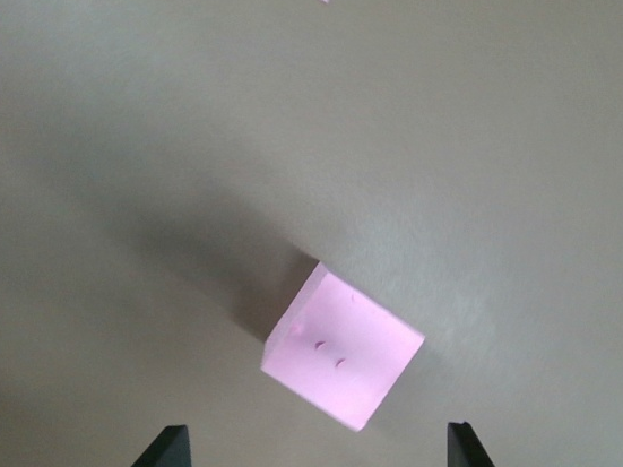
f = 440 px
the pink block at pixel [339, 349] forward offset from fingertips along the approach axis (centimeters):
6
Image up/down needed from the gripper's centerline for the pink block at pixel [339, 349]:
up
